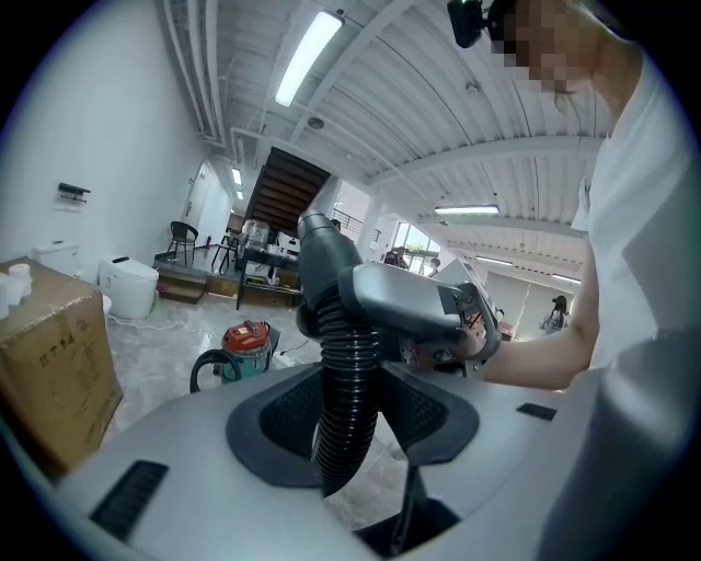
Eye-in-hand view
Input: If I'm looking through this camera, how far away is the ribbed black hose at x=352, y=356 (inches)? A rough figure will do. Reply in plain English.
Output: The range from the camera to the ribbed black hose at x=352, y=356 is 4 inches.
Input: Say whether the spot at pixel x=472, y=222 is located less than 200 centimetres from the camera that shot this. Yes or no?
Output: No
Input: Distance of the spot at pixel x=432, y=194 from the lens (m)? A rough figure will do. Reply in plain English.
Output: The camera is separated from the spot at pixel x=432, y=194 by 2.90 metres.
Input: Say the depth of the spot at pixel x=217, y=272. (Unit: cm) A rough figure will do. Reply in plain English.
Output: The spot at pixel x=217, y=272 lies at roughly 245 centimetres from the camera.
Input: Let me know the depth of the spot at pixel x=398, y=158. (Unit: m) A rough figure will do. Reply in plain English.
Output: The spot at pixel x=398, y=158 lies at roughly 2.21 metres from the camera.
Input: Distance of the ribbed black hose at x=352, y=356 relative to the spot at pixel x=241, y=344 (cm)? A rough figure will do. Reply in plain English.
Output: Going straight from the spot at pixel x=241, y=344 to the ribbed black hose at x=352, y=356 covers 105 centimetres.
